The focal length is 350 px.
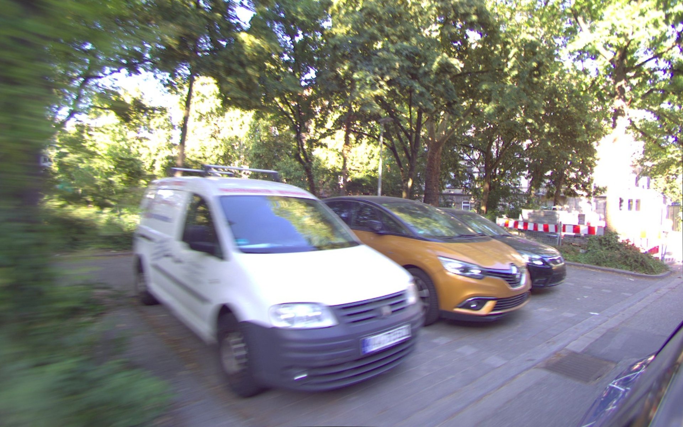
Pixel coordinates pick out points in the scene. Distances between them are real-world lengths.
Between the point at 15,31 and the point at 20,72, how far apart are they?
0.75 feet

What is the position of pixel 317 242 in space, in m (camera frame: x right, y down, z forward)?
(-0.20, 0.34, 3.74)

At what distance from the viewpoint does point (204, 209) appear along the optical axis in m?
3.59

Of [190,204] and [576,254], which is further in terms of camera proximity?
[576,254]

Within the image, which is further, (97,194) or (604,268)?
(97,194)

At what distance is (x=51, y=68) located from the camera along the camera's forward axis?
1840 mm

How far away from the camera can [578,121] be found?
1879 cm

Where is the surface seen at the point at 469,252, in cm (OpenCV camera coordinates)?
(163, 50, 435)

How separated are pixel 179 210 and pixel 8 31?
2.47 metres

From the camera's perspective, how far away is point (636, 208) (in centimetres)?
2195

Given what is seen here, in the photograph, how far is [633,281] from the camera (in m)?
7.71

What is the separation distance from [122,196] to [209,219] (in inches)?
90.8

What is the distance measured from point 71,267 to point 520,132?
2188cm

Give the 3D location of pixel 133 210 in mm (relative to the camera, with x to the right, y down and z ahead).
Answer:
(-1040, 5, 1803)

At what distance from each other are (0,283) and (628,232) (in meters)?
14.8

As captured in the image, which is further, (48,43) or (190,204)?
(190,204)

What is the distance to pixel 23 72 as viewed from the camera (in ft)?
5.61

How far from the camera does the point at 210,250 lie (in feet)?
10.7

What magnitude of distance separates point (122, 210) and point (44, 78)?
2.57ft

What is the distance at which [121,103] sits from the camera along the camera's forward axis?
1.95 m

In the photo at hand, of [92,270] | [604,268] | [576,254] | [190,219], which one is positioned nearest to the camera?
[190,219]

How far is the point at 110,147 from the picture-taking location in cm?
3215

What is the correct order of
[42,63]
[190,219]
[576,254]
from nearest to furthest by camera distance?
[42,63], [190,219], [576,254]
